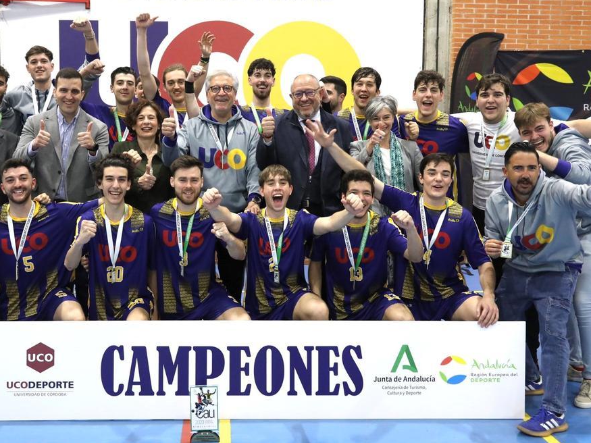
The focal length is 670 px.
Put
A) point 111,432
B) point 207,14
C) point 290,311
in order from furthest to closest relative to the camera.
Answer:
1. point 207,14
2. point 290,311
3. point 111,432

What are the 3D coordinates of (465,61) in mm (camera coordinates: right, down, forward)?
(2617, -2482, 10553)

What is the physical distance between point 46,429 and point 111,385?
460 mm

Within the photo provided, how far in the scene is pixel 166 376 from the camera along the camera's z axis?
13.7 ft

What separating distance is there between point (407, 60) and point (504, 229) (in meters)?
6.31

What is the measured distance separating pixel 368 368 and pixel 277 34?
7066 millimetres

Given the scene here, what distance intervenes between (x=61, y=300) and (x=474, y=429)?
2872 mm

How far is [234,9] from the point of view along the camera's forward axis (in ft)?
33.3

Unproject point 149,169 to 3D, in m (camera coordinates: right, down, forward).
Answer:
(-1.12, -0.40, 5.09)

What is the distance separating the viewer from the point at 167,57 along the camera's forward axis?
10.0m

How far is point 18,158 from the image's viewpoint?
492cm

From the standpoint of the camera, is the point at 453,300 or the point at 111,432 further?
the point at 453,300

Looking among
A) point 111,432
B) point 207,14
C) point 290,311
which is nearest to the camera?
point 111,432

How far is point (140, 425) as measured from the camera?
4.15 m

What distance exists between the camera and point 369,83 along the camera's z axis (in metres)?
6.00

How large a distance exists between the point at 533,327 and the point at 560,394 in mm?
924

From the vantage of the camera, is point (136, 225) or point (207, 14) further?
point (207, 14)

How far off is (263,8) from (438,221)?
6.42m

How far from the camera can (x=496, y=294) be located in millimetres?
4841

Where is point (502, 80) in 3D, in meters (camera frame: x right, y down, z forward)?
(1.62, -1.10, 5.36)

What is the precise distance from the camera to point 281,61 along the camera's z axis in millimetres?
10213

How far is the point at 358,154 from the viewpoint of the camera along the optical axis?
5.31 m

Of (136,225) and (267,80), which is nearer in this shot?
(136,225)
